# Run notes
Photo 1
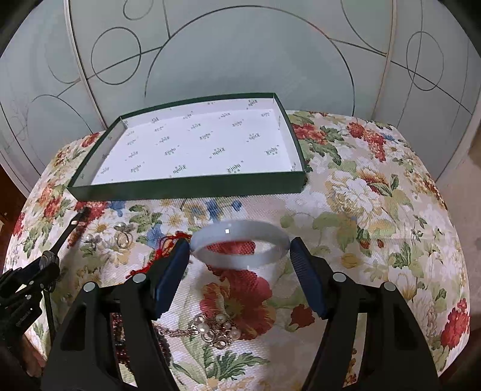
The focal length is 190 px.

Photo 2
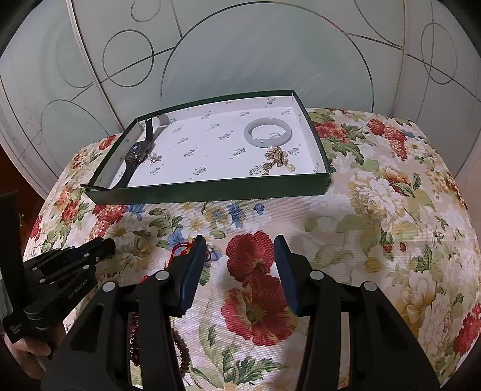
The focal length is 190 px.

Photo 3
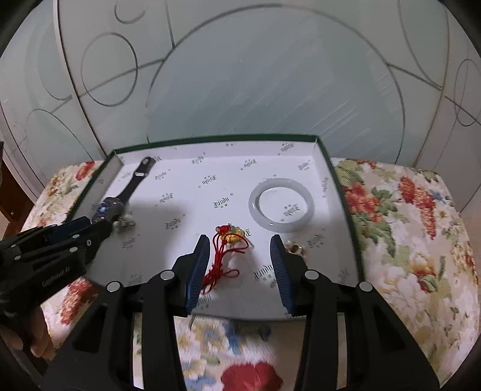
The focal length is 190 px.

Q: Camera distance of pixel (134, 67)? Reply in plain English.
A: Depth: 20.7 centimetres.
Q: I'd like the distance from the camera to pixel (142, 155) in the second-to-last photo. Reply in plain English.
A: Around 27.1 centimetres.
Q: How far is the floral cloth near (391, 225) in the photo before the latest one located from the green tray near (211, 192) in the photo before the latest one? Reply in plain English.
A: The distance is about 20.0 centimetres.
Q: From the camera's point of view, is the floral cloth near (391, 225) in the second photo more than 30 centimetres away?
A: Nope.
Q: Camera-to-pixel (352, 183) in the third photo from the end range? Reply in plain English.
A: It's about 20.5 centimetres away.
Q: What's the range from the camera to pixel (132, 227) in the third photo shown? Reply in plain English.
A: Close to 19.4 centimetres.
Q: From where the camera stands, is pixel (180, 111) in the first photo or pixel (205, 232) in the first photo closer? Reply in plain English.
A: It's pixel (205, 232) in the first photo.
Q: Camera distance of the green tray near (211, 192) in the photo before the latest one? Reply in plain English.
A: That's 19.1 centimetres.
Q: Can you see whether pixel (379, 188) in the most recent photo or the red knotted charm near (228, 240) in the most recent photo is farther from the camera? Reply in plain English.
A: I think pixel (379, 188) in the most recent photo.
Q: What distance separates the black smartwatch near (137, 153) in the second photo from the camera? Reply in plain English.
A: It's 26.4 centimetres away.
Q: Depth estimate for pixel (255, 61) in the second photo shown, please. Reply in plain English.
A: Close to 28.6 centimetres.
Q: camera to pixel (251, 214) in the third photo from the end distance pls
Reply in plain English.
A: About 18.8 centimetres.
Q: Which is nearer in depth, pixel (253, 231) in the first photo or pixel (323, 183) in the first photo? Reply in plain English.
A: Should be pixel (253, 231) in the first photo.
